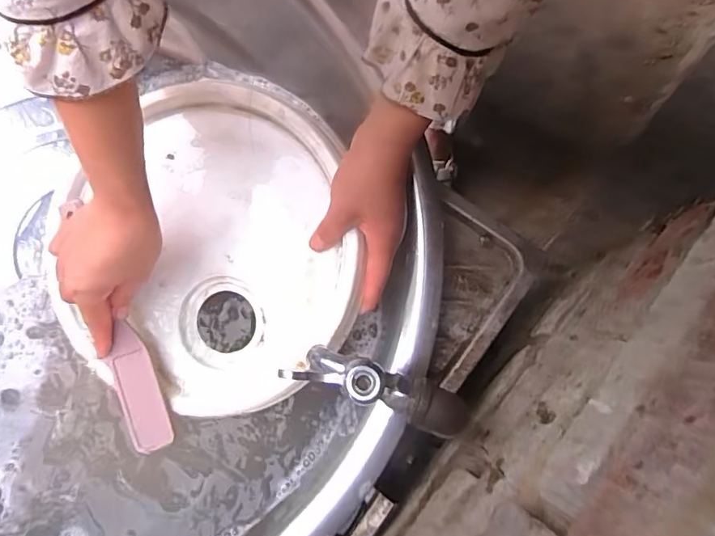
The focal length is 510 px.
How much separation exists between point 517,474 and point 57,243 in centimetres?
38.9

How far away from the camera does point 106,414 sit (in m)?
0.44

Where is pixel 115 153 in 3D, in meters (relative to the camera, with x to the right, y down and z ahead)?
(-0.169, -0.080, 0.337)

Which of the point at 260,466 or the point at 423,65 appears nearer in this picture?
the point at 423,65

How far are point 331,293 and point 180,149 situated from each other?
197 millimetres

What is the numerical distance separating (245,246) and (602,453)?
12.29 inches

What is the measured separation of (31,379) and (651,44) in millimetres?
1284

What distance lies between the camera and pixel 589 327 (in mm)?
409

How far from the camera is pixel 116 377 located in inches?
17.24

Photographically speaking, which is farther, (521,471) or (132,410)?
(132,410)

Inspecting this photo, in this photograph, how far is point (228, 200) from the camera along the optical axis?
1.505 feet

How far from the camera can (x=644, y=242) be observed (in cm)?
43.8

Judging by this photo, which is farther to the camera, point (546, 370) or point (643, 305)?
point (546, 370)

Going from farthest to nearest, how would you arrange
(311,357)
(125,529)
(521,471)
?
(125,529)
(311,357)
(521,471)

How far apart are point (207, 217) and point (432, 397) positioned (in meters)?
0.26

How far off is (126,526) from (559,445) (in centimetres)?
35.3

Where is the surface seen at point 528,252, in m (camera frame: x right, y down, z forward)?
(0.161, -0.016, 0.497)

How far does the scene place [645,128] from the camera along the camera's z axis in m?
0.99

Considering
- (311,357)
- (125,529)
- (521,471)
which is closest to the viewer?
(521,471)

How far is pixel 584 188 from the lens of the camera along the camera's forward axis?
968 millimetres

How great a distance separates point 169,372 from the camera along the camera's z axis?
459 millimetres

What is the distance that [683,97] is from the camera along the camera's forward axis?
1016mm

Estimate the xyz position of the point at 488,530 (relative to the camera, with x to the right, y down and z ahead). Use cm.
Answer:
(7.3, 14.8, 30.3)
